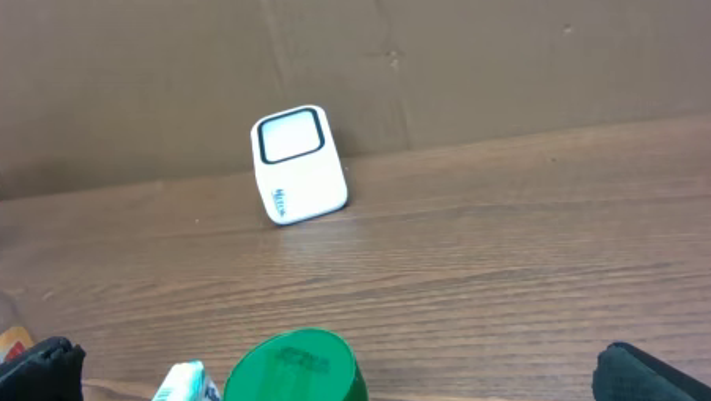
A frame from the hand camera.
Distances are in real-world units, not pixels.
Point (484,111) lies at a distance from point (251,215) of about 302 millimetres.
Seen from the camera, point (484,111) lies further off than point (439,289) by about 207 millimetres.
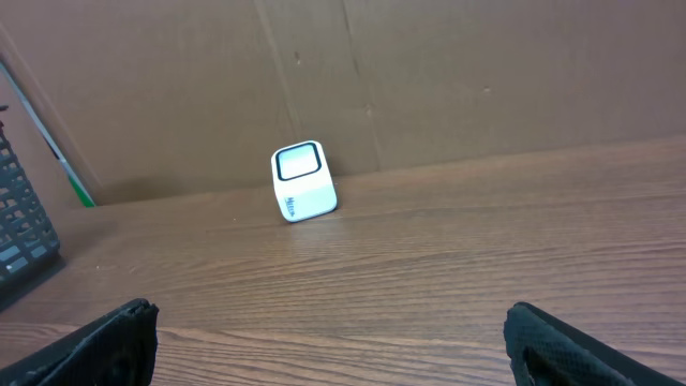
Point (470,214) lies at a distance from point (381,146) of about 236 millimetres.
Seen from the camera, point (229,162) lies further off than point (509,341) by about 658 millimetres.
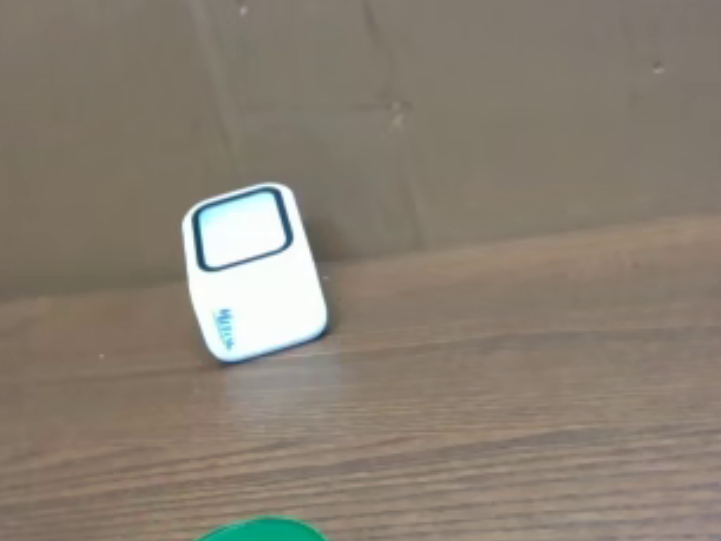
Point (133,468) lies at a distance from point (485,435) of about 213 millimetres.
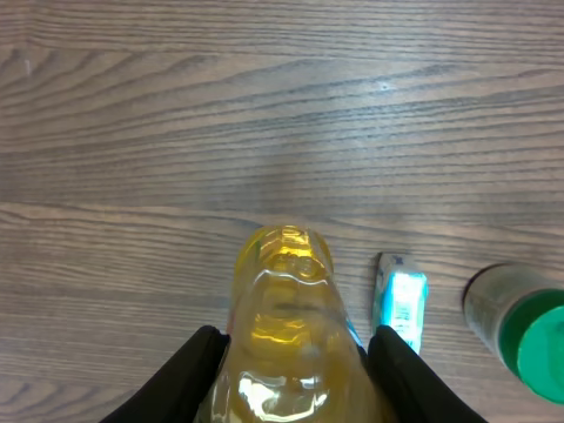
Point (389,364) lies at a distance from point (17,214) of about 346 millimetres.
